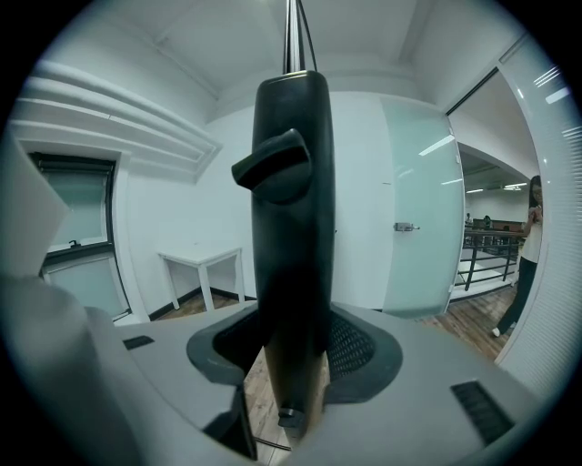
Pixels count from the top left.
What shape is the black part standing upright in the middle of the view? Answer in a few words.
A long, upright bar with rounded corners
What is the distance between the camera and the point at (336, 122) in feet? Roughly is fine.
~4 feet
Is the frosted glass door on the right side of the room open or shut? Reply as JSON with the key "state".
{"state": "open"}
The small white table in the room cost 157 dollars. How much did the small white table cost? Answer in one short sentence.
The small white table cost 157 dollars.
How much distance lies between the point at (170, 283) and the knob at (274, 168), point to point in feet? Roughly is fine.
~7 feet
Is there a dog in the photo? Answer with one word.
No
